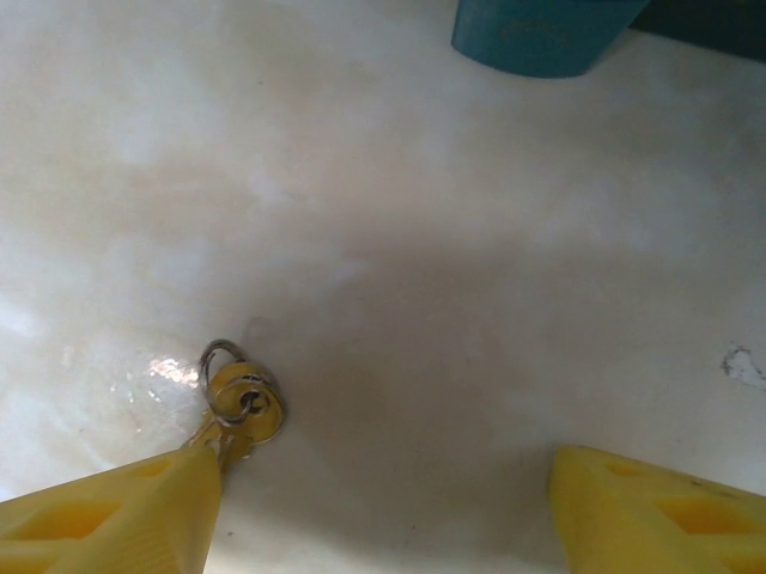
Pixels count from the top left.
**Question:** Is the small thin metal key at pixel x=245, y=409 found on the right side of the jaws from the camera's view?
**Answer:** no

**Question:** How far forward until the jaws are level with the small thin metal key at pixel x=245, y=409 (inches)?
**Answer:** 0.3 inches

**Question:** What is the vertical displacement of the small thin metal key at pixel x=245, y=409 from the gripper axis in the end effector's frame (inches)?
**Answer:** up 0.4 inches

